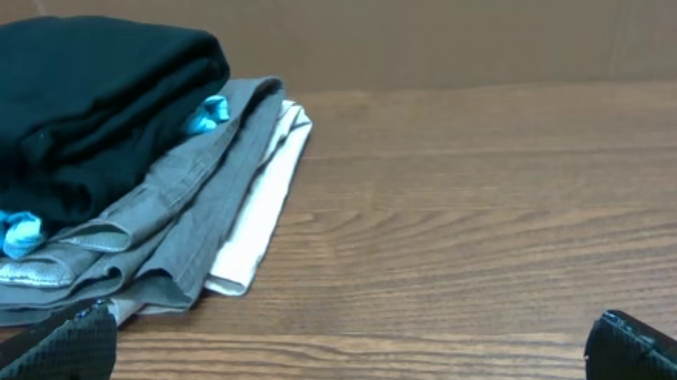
- How far from the tips of my gripper is the dark fabric @ column 54, row 99?
a. 12 in
b. 24 in
- a
- How far from the tips of my gripper is the cloth @ column 136, row 257?
a. 9 in
b. 4 in
- a
